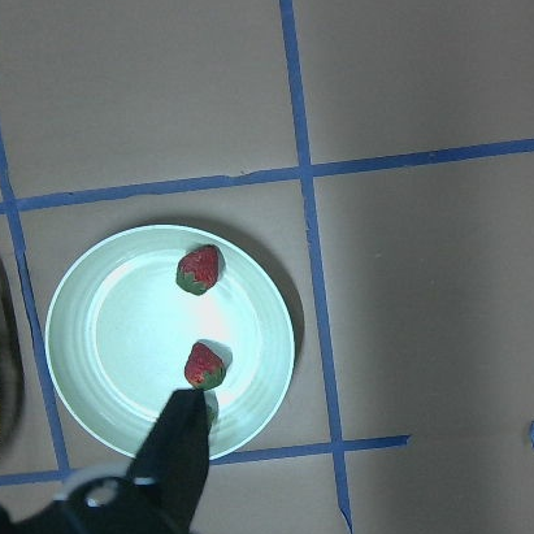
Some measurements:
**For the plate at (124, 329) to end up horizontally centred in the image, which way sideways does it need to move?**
Right.

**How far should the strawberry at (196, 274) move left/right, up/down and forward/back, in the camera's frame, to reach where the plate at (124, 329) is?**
Left 2.7 inches; down 1.8 inches; forward 1.7 inches.

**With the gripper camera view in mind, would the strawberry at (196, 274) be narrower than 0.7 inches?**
No.

